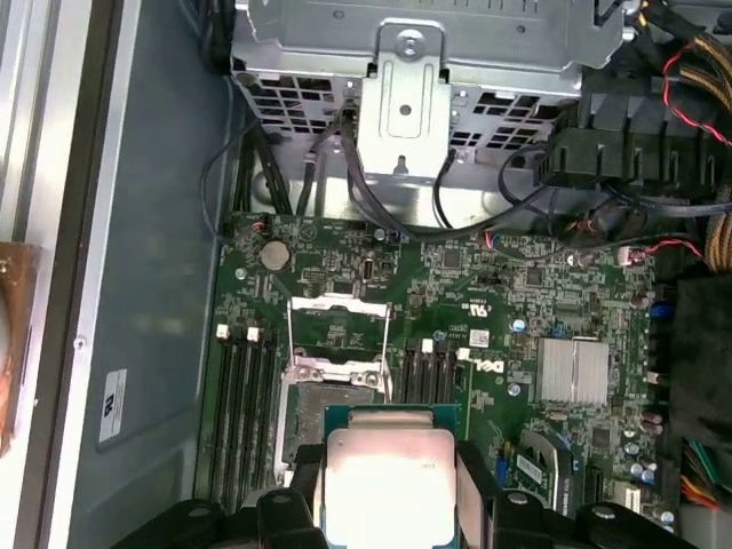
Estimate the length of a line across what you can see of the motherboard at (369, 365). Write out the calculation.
Real size: about 30.2 cm
Edge pixels: (208, 361), (647, 372)
Size in the image = sqrt((647 - 208)^2 + (372 - 361)^2) = 439 px
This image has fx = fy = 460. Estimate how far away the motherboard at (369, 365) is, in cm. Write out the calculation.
Depth = focal length * real size / size in the image = 460 * 30.2 / 439 = 31.6 cm
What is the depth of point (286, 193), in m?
0.334
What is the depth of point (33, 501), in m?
0.159
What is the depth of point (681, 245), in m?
0.290
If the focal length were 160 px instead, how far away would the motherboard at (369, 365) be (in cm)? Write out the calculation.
Depth = focal length * real size / size in the image = 160 * 30.2 / 439 = 11.0 cm
